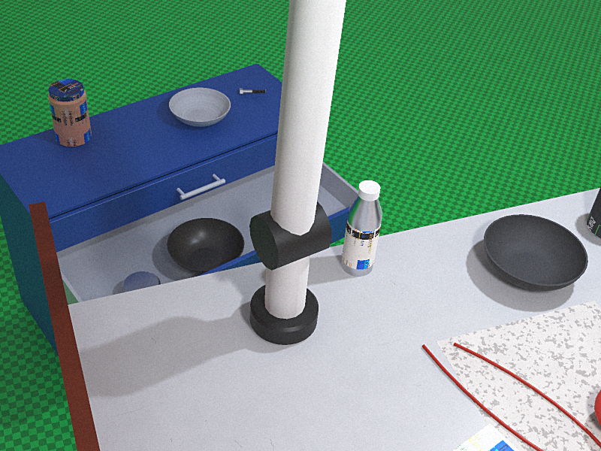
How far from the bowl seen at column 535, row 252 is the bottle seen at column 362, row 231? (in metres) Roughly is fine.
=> around 0.3 meters
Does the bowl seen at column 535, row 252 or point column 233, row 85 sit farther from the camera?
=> point column 233, row 85
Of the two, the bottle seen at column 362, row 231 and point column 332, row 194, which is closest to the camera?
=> the bottle seen at column 362, row 231
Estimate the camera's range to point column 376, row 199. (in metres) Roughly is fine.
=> around 1.1 meters
